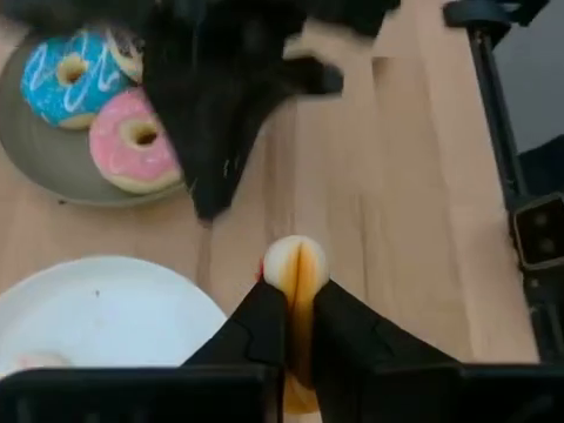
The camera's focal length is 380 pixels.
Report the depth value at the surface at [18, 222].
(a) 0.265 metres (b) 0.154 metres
a
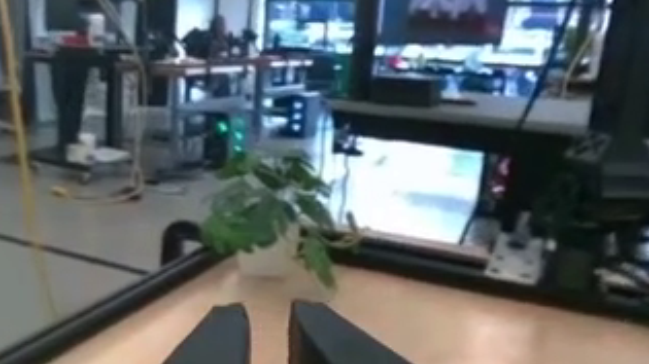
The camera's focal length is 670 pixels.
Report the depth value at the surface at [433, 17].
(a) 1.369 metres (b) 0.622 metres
a
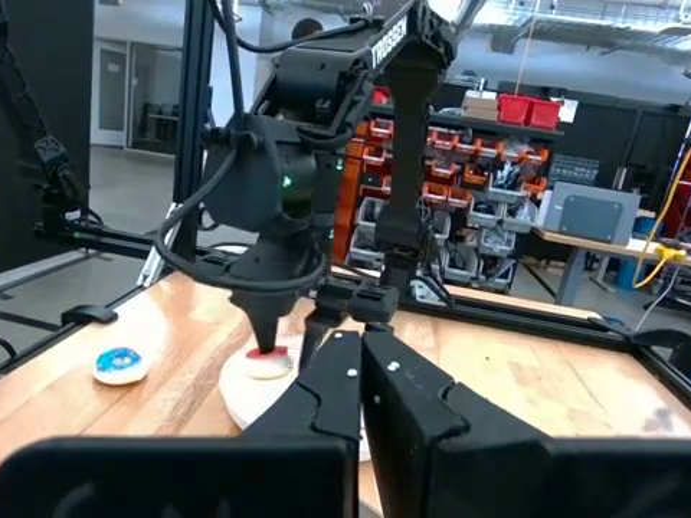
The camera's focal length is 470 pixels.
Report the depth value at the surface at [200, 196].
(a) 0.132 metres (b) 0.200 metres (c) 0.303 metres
c
